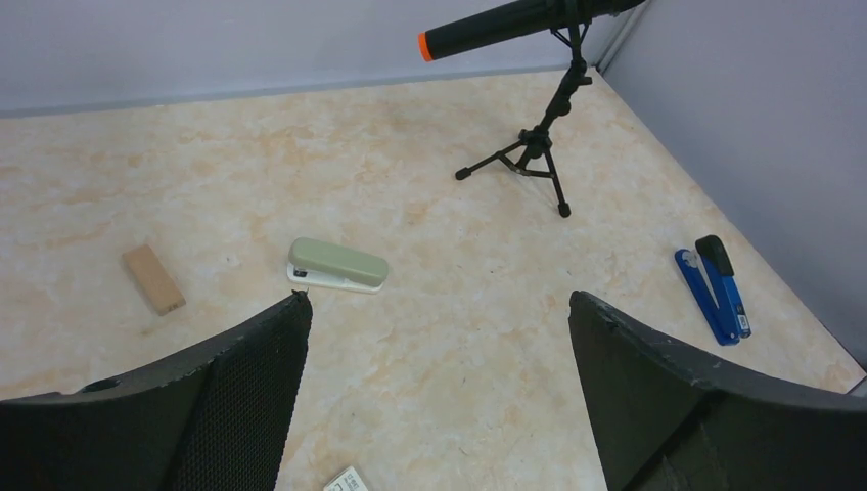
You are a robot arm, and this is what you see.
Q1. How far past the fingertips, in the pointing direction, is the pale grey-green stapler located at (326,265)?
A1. approximately 19.8 centimeters

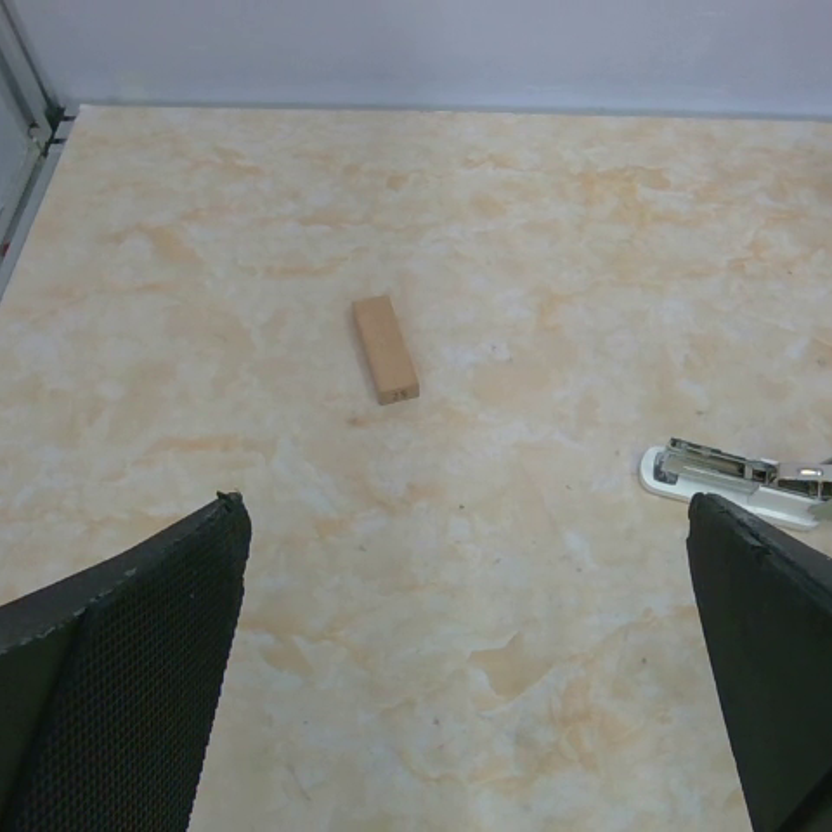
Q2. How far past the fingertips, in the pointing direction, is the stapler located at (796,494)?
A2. approximately 15.1 centimeters

